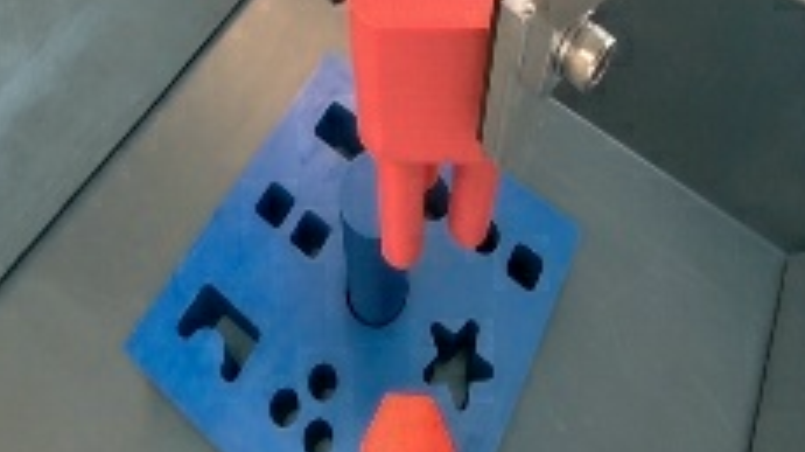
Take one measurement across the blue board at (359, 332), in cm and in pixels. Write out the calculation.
Physical size ≈ 22.5 cm
Edge pixels: (208, 228), (502, 432)
Size in pixels = √((502 - 208)² + (432 - 228)²) = 358 px
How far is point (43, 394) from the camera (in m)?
0.390
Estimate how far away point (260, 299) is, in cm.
37.1
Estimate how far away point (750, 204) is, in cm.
44.7
